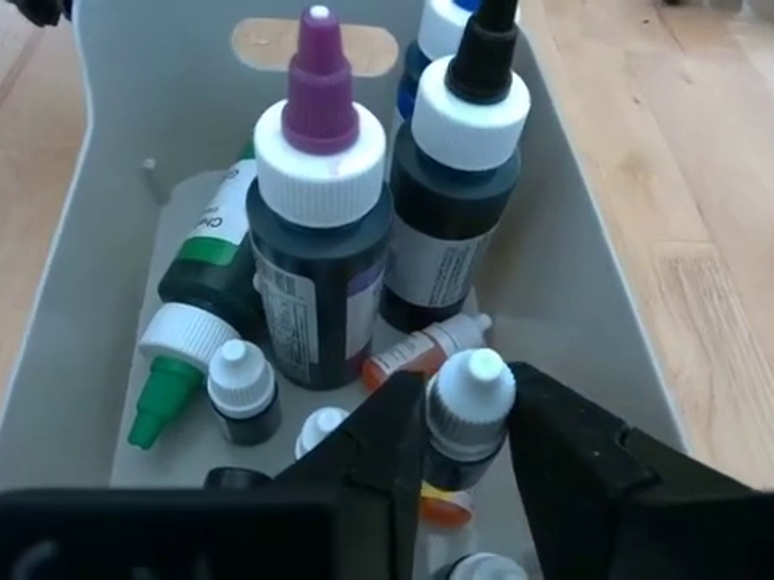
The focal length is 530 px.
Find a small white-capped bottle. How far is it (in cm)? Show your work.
Pixel: (242, 381)
Endpoints: (211, 398), (275, 385)
Size in pixels = sqrt((275 - 211)^2 + (398 - 385)^2) = 65 px
True size: about 1.7 cm
Depth = focal length * true size / size in pixels = 530 * 1.7 / 65 = 13.9 cm
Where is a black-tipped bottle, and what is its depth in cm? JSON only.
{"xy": [457, 155], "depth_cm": 12.5}
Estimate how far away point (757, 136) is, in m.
0.306
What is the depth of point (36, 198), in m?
0.206
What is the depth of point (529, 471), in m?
0.090
